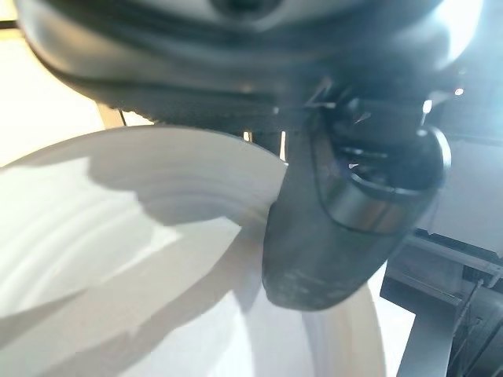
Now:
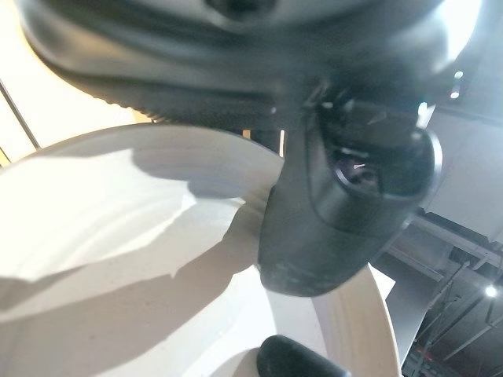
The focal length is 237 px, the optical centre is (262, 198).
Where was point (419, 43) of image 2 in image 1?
on the gripper
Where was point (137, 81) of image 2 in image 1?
moved
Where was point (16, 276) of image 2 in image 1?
out of view
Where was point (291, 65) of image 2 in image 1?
moved
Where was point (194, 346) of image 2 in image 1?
out of view
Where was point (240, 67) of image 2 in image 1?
moved
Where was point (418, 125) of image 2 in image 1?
on the gripper
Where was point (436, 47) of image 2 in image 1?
on the gripper
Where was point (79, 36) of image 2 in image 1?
moved
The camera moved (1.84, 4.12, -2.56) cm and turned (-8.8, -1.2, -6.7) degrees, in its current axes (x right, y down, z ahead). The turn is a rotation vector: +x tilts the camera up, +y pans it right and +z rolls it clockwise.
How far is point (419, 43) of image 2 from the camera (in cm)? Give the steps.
Match in image 1: it moves with the camera, so can't triangulate
Depth: about 4.7 cm
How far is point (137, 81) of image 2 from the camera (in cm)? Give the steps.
Match in image 1: it moved, so can't triangulate
Depth: about 6.0 cm
